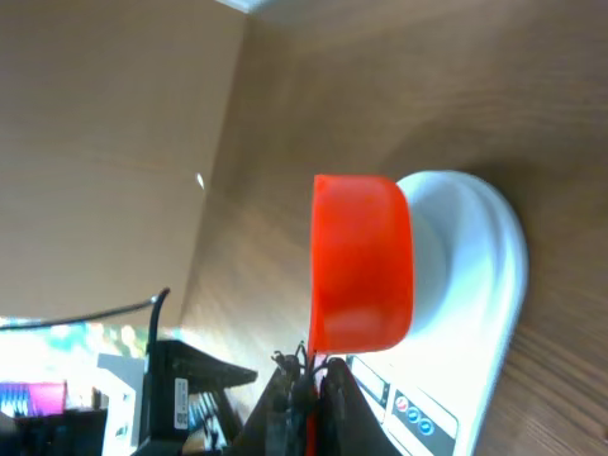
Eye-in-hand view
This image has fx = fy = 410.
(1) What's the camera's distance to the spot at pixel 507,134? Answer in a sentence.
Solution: The spot at pixel 507,134 lies at roughly 0.299 metres from the camera.
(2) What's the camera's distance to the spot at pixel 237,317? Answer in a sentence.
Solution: The spot at pixel 237,317 lies at roughly 0.728 metres from the camera.
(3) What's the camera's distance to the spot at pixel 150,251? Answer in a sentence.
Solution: The spot at pixel 150,251 lies at roughly 1.041 metres from the camera.
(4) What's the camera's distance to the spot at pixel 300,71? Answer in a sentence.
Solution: The spot at pixel 300,71 lies at roughly 0.660 metres from the camera.
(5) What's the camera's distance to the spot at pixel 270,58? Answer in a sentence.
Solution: The spot at pixel 270,58 lies at roughly 0.804 metres from the camera.
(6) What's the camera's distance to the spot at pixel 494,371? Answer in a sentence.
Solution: The spot at pixel 494,371 lies at roughly 0.263 metres from the camera.
